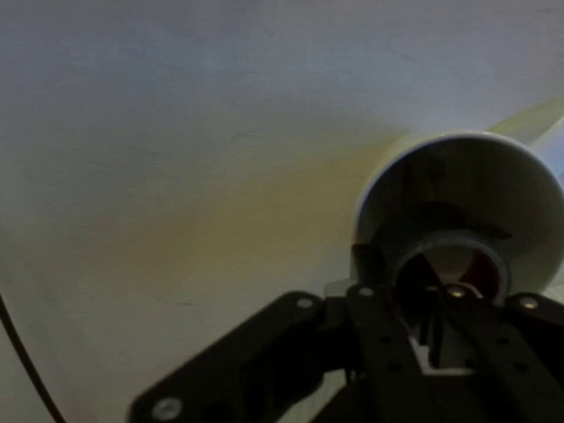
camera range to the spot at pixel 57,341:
14.4 in
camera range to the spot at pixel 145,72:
11.1 in
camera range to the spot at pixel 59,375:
14.9 in
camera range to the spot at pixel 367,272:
5.6 in
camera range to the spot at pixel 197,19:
10.4 in
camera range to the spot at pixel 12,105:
12.2 in
